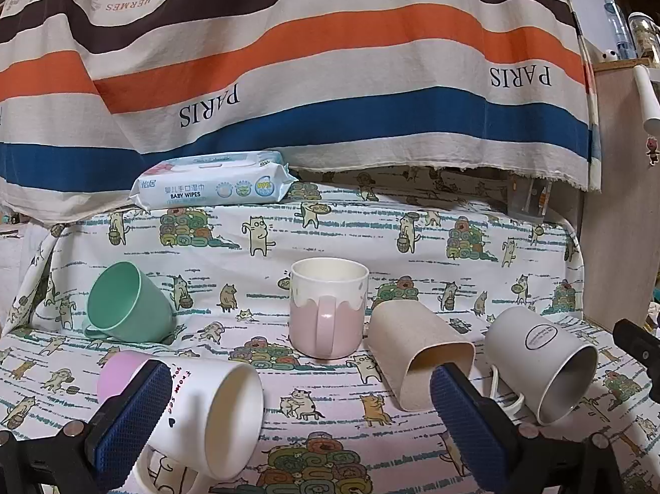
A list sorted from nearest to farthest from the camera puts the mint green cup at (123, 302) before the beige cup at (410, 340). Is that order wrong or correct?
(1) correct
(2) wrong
2

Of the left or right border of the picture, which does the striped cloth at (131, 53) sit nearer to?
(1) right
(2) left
2

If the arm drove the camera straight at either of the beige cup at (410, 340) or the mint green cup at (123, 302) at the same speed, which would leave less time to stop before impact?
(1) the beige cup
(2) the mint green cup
1

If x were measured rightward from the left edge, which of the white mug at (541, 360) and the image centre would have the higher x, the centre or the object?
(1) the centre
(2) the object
2

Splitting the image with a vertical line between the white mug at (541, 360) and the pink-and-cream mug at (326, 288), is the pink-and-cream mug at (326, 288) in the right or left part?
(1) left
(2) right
1

